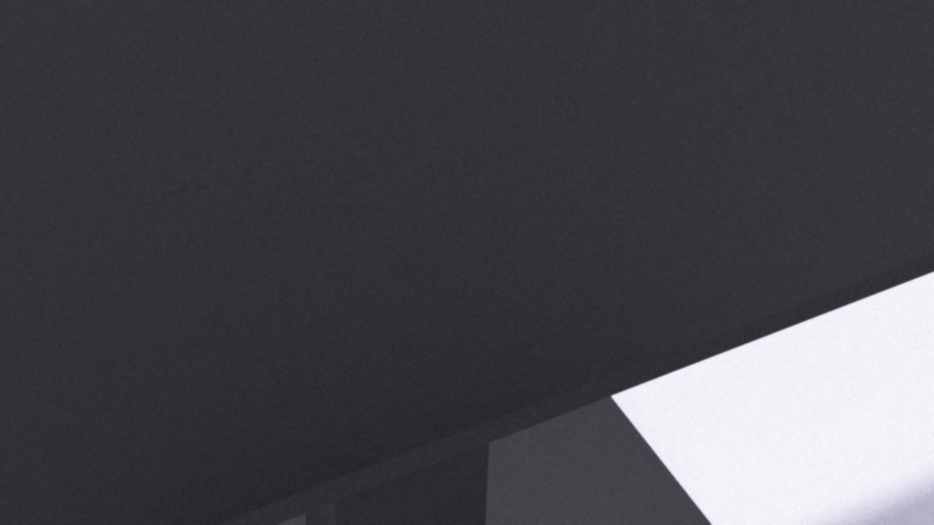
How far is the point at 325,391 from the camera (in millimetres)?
560

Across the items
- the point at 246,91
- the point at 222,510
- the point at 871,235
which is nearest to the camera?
the point at 246,91

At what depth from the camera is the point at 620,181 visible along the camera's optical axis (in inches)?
22.22

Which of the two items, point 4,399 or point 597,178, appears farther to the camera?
point 597,178

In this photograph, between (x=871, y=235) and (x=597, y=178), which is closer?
(x=597, y=178)

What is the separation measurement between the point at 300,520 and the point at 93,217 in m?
0.238

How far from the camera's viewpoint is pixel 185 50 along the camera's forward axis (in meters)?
0.458

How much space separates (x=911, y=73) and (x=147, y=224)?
0.814 ft

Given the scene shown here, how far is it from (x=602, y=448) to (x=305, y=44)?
11.22 inches

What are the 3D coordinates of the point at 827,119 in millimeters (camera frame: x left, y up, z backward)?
(-110, 44, -593)

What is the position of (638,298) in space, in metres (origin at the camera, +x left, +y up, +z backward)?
(-0.053, -0.011, -0.604)

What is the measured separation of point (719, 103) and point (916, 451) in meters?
0.227

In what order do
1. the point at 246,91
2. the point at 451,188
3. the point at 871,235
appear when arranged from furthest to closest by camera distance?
the point at 871,235 > the point at 451,188 > the point at 246,91

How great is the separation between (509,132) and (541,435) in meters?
0.217

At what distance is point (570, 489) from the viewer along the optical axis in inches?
27.64

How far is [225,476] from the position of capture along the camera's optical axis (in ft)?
1.845

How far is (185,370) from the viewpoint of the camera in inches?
20.73

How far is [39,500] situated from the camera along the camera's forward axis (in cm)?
53.1

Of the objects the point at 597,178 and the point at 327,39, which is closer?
the point at 327,39

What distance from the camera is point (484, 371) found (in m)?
0.590

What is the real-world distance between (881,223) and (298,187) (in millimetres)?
227

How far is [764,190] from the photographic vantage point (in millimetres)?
600

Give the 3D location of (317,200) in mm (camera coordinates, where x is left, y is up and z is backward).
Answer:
(39, 16, -510)
